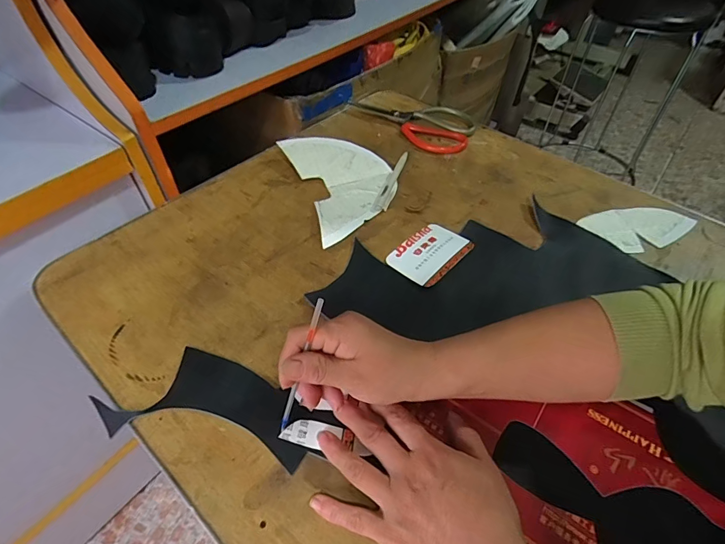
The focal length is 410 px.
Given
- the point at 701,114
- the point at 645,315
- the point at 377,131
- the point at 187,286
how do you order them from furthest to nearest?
the point at 701,114 > the point at 377,131 > the point at 187,286 > the point at 645,315

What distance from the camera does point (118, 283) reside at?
41.9 centimetres

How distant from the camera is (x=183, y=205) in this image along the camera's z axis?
50.5cm

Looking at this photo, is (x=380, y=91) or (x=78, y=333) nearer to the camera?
(x=78, y=333)

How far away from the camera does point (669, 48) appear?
2.047 metres

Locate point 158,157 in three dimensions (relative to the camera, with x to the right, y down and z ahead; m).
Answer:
(-0.241, -0.136, 0.482)

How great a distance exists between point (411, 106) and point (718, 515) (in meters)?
0.624

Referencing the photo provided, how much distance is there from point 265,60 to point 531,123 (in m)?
1.367

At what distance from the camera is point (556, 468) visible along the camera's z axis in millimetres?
313

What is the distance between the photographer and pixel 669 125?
1.697 metres

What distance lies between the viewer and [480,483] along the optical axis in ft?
0.865

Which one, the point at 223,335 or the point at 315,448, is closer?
the point at 315,448

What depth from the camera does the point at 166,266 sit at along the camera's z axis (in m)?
0.436

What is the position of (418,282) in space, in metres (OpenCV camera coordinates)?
(0.058, 0.011, 0.421)

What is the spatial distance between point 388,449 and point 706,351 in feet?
0.721

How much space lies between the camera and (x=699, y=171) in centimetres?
149.3

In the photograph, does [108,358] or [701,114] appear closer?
[108,358]

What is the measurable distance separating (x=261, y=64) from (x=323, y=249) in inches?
13.86

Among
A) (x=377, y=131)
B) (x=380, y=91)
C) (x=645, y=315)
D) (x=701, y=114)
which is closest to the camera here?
(x=645, y=315)

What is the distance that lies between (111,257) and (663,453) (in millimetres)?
543

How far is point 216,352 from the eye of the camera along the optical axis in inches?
14.57

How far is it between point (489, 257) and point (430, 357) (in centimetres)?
19.9

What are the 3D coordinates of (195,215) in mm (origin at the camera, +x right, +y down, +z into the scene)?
(-202, -68, 491)
